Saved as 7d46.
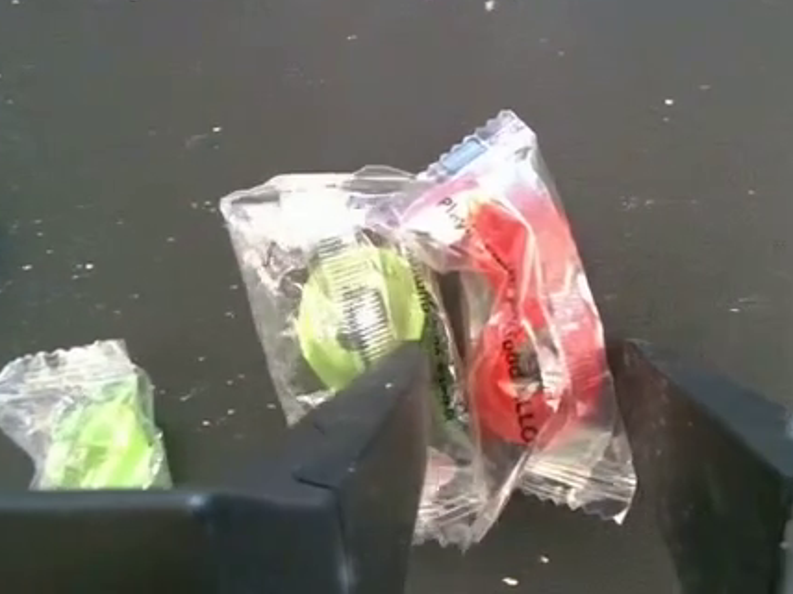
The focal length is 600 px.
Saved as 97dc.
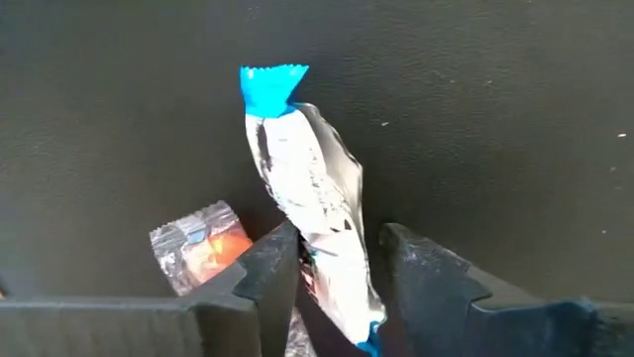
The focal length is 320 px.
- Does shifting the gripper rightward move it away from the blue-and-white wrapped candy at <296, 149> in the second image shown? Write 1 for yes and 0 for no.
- 1
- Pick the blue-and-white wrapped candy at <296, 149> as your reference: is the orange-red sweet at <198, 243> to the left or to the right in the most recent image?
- left
